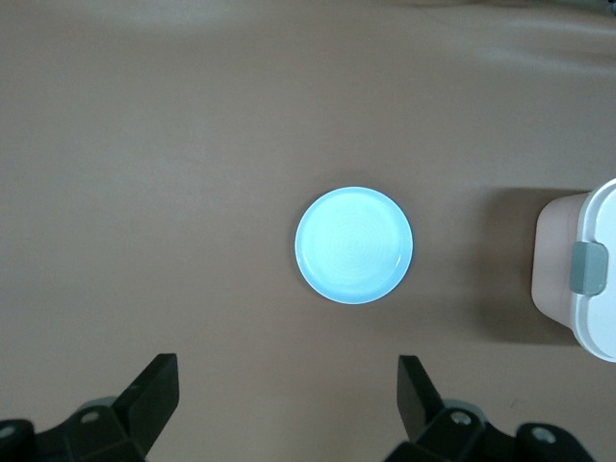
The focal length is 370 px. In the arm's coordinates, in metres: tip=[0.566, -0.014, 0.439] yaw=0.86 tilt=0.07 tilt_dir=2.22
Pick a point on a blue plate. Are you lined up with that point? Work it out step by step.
Blue plate: pixel (353, 246)
Spot straight below the gripper: (301, 268)
Offset right in the picture ≈ 0.085 m
Offset up in the picture ≈ 0.033 m
Picture right, in the arm's axes = (cos(yaw), sin(yaw)) = (cos(0.86), sin(0.86)) = (0.652, 0.758)
Picture up, in the arm's axes = (-sin(yaw), cos(yaw)) = (-0.758, 0.652)
Move = offset right * picture right + offset up * picture up = 0.085 * (0.652, 0.758) + 0.033 * (-0.758, 0.652) = (0.030, 0.086) m
New position = tip + move = (0.566, -0.014) + (0.030, 0.086) = (0.596, 0.072) m
Length of the move = sqrt(0.030^2 + 0.086^2) = 0.091 m
Lined up (within 0.02 m)? 0.091 >= 0.02, so no
